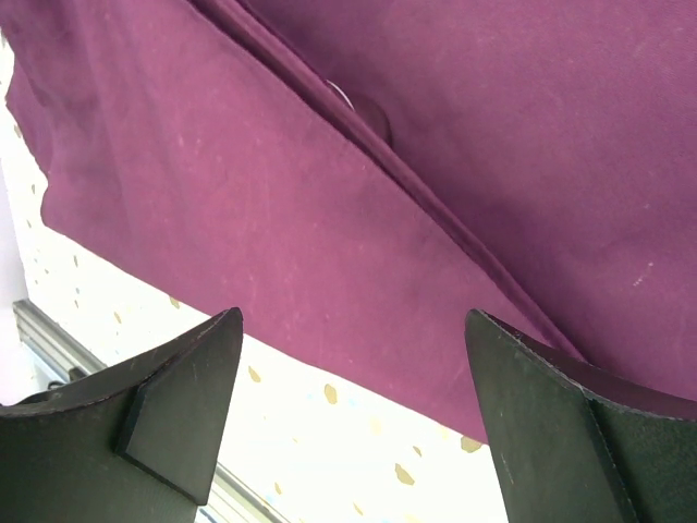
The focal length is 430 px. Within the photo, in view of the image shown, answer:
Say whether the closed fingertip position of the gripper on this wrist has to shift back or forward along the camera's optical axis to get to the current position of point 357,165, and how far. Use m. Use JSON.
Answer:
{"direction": "forward", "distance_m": 0.054}

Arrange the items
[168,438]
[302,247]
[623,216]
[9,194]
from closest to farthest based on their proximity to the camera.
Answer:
1. [168,438]
2. [623,216]
3. [302,247]
4. [9,194]

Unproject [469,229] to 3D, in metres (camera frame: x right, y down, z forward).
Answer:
(0.059, -0.020, 0.225)

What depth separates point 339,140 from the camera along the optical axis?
20.4 cm

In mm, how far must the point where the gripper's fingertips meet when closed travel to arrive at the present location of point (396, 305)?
68

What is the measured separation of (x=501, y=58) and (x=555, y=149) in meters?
0.049

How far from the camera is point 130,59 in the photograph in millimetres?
283

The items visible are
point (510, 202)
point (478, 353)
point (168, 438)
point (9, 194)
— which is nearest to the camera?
point (168, 438)

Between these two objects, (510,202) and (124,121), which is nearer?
(510,202)

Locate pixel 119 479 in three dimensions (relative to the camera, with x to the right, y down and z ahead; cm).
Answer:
(-4.1, 3.6, 7.3)

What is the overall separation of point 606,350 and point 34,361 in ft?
2.788

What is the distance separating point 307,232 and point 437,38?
0.116 m

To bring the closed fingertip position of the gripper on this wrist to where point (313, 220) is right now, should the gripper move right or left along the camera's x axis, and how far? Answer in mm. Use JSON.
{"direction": "left", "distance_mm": 22}

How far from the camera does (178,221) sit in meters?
0.296

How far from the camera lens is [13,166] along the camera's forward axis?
0.556 meters

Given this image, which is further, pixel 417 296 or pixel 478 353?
pixel 417 296

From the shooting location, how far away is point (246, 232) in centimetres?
25.5

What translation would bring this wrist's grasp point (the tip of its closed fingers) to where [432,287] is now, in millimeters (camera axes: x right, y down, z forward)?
(37, -9, 55)

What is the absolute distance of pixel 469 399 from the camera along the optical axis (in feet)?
0.683

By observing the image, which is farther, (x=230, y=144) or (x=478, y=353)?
(x=230, y=144)

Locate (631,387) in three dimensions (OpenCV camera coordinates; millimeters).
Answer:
(52, 23, 81)

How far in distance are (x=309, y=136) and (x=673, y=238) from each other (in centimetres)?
16.7

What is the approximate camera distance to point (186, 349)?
0.340ft

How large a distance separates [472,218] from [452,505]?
19.6cm

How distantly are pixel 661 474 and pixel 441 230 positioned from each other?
0.147m

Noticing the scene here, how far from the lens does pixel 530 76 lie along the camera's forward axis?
19.0cm

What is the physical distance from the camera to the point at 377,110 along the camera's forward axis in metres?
0.234
